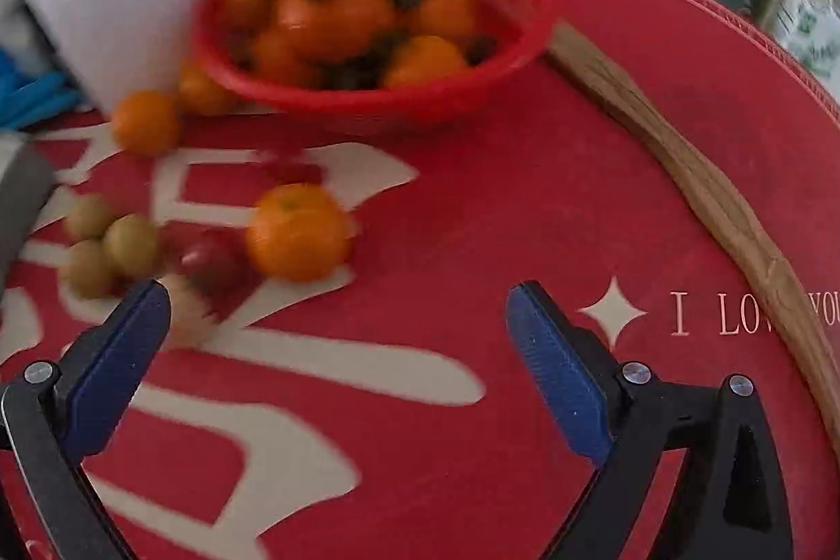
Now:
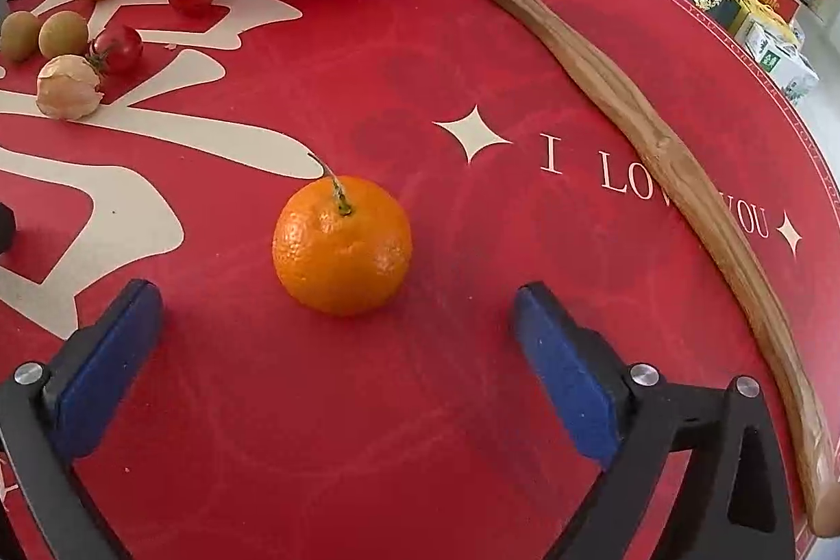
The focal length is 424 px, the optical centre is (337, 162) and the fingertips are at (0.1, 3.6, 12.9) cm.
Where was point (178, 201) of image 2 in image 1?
[341, 441]
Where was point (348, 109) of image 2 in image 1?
[491, 308]
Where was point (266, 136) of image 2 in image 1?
[413, 357]
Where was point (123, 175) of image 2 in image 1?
[270, 415]
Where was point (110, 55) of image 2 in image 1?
[213, 276]
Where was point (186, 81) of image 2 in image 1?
[306, 291]
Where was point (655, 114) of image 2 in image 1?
[762, 232]
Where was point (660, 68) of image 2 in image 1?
[754, 149]
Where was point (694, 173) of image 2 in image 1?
[793, 293]
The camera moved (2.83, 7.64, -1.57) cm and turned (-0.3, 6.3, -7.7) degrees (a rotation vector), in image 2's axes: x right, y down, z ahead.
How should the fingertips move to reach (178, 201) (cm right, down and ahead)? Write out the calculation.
Match in image 1: (341, 441)
Lens distortion: too large to triangulate
Depth by eye ≈ 13.1 cm
Right of the camera ≈ -5.2 cm
Down from the camera ≈ 1.3 cm
From the fingertips = (right, down, depth) - fingertips = (-5.2, 1.3, 13.1) - (0.1, 3.6, 12.9) = (-5.3, -2.3, 0.2) cm
If I closed now, would that point be between the fingertips? no
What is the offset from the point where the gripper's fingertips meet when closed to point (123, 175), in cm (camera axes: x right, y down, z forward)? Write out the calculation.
Match in image 1: (270, 415)
Lens distortion: too large to triangulate
Depth by eye ≈ 13.7 cm
Right of the camera ≈ -7.6 cm
Down from the camera ≈ 0.5 cm
From the fingertips = (right, down, depth) - fingertips = (-7.6, 0.5, 13.7) - (0.1, 3.6, 12.9) = (-7.7, -3.1, 0.8) cm
If I closed now, would that point be between the fingertips? no
